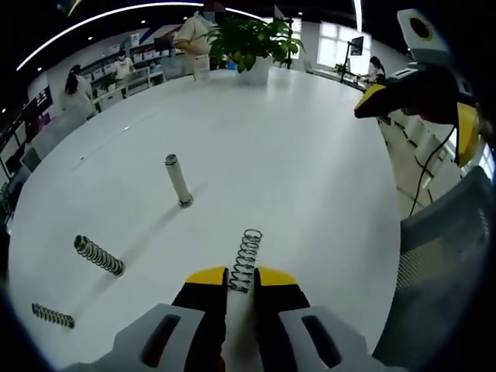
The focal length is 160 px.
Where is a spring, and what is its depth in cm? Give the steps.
Position in the image: (246, 260)
Endpoints: (235, 257), (255, 262)
Size in pixels = sqrt((255 - 235)^2 + (262 - 257)^2) = 21 px
True size: about 1.7 cm
Depth = focal length * true size / size in pixels = 160 * 1.7 / 21 = 13.0 cm
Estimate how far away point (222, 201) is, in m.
0.171
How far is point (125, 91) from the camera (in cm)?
171.5
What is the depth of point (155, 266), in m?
0.120
